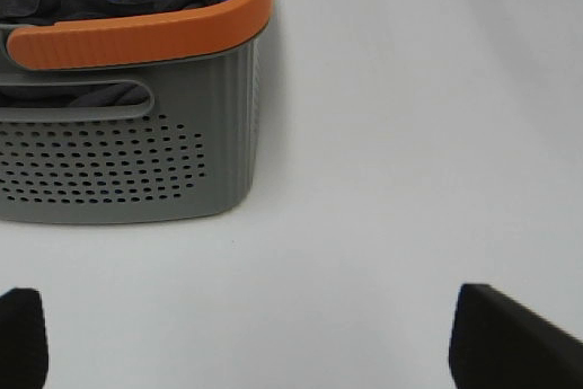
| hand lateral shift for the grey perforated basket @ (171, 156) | Left: 5 centimeters. |
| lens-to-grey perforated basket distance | 38 centimeters. |
